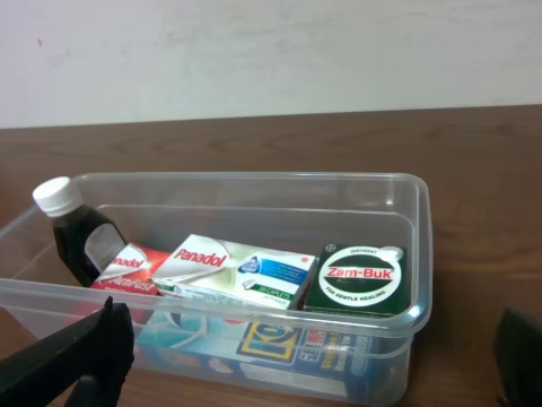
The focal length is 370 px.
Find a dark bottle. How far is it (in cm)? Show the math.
Position in the image: (88, 239)
Edge pixels: (42, 184), (106, 265)
Apparent size = √((106 - 42)² + (265 - 184)²) = 103 px
True size ≈ 8.4 cm
Distance = focal length × true size / apparent size = 370 × 8.4 / 103 = 30.2 cm
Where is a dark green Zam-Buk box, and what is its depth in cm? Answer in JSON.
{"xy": [359, 287], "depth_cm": 24.0}
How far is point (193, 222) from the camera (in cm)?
35.4
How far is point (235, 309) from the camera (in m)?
0.199
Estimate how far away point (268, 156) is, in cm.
52.4
